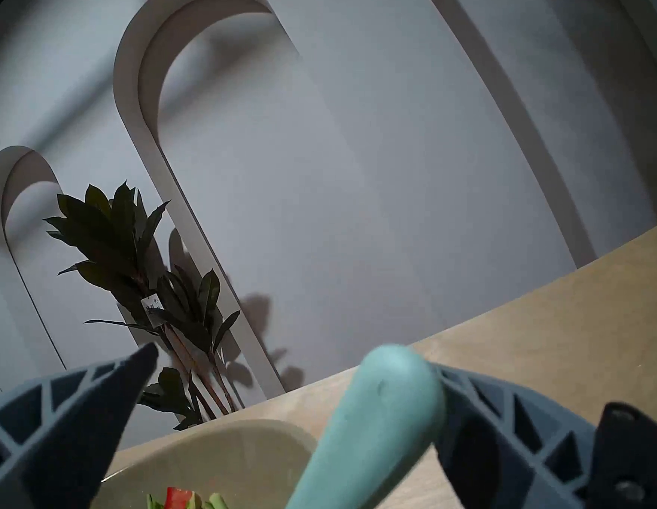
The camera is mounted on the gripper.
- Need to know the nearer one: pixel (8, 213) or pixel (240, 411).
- Pixel (240, 411).
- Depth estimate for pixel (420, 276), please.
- 4.5 feet.
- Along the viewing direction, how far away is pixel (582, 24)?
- 4.3 feet.
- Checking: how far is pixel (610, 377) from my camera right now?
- 0.7 feet.
